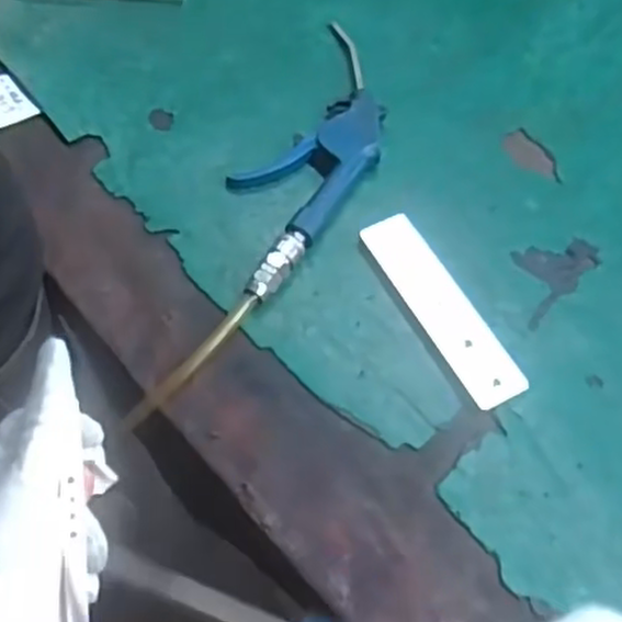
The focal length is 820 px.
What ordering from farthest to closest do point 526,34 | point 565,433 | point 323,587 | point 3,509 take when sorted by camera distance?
point 526,34 > point 565,433 > point 323,587 > point 3,509

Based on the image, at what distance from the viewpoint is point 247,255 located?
1.951 feet

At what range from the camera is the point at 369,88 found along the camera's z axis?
0.670 meters

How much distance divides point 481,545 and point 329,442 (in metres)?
0.112

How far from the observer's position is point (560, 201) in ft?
2.085

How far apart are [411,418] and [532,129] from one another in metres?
0.264

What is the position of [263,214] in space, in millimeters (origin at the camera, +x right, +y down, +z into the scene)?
(-35, -72, 612)

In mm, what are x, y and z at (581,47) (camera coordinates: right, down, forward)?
(223, -217, 699)

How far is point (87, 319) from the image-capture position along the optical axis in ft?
1.848

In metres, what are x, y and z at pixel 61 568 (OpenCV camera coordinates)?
(-0.104, 0.108, 0.336)

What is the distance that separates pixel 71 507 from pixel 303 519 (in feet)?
0.648

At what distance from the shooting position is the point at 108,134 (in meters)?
0.631

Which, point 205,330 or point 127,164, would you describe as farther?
point 127,164

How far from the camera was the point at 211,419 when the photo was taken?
0.533 metres

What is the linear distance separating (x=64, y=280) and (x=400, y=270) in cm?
24.1

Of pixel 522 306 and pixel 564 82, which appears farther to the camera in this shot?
pixel 564 82

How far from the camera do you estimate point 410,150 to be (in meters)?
0.643

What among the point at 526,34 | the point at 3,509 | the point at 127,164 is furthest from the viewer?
the point at 526,34

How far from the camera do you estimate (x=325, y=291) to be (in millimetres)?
590

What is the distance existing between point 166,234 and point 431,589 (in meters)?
0.304

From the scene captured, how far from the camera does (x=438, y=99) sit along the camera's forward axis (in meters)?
0.666

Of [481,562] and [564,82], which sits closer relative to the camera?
[481,562]

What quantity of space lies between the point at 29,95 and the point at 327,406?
1.132ft
